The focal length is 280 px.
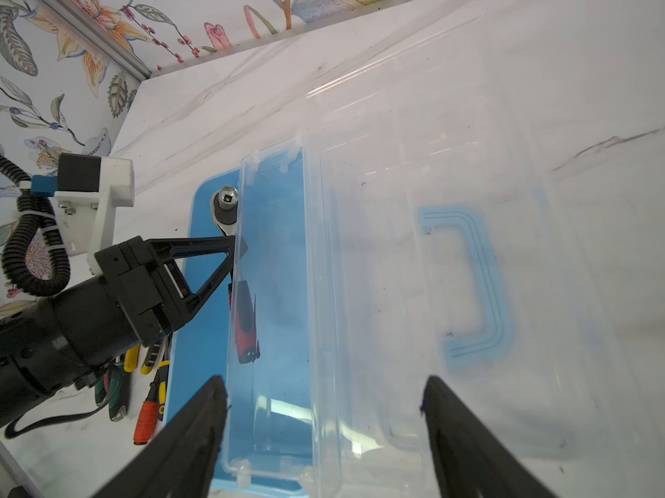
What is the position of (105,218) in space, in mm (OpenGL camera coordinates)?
(-168, 21, -199)

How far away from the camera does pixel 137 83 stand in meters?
0.670

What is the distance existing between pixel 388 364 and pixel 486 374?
7.5 centimetres

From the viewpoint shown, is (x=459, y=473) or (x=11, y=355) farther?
(x=11, y=355)

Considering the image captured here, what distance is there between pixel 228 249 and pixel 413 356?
0.603 ft

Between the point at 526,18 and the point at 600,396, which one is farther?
the point at 526,18

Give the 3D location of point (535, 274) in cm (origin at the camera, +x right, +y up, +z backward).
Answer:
(16.0, -1.8, -22.9)

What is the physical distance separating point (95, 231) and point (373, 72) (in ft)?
1.119

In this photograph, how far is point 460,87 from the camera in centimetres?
29.9

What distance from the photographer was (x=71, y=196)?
0.195 m

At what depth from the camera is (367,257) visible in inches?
11.34

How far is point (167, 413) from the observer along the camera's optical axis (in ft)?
0.774

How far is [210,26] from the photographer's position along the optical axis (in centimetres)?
51.3

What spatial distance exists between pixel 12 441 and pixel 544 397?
2.407ft

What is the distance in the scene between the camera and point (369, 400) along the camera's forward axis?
253 millimetres

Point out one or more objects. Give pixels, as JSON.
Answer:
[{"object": "transparent lid", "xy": [387, 216]}]

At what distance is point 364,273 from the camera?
28.5 cm

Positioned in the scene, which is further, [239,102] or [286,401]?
[239,102]
